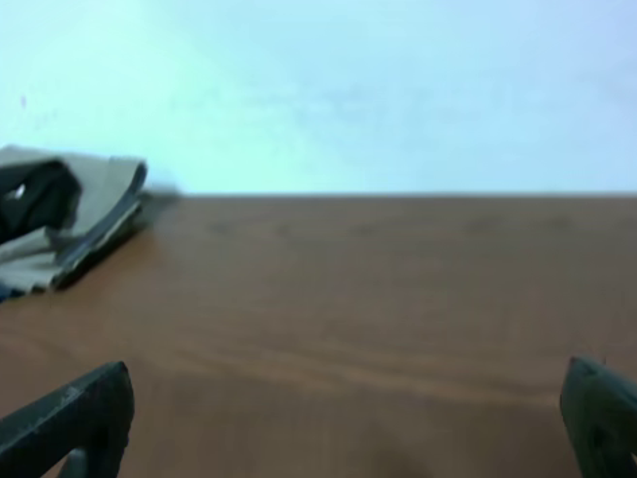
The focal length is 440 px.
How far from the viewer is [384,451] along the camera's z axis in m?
0.273

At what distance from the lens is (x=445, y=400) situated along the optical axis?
299 millimetres

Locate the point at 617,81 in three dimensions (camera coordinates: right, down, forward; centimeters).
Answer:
(31.5, -16.6, 43.7)

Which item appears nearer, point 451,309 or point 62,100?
point 451,309

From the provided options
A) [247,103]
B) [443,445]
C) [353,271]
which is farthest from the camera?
[247,103]

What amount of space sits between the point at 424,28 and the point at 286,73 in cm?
17.8

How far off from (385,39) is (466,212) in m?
0.227

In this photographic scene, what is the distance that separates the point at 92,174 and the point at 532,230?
0.554 meters

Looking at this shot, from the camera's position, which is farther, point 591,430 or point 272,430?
point 272,430

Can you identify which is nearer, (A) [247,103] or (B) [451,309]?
(B) [451,309]

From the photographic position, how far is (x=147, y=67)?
61.3 centimetres

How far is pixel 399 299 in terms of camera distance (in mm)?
403

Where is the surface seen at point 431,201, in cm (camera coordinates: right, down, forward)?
(15.1, -5.0, 57.4)

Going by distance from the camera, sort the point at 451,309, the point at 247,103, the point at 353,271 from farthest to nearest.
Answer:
the point at 247,103 > the point at 353,271 > the point at 451,309

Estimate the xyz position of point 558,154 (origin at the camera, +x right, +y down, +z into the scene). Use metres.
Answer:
(0.281, -0.100, 0.494)

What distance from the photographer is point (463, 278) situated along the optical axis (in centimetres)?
41.8

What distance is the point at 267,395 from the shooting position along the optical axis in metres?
0.329

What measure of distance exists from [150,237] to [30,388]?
25.6cm

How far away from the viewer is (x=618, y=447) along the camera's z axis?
0.258ft

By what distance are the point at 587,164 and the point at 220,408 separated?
1.538ft

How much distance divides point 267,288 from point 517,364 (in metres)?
0.244

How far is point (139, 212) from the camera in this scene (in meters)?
0.672

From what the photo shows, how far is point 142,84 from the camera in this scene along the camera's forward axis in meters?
0.628
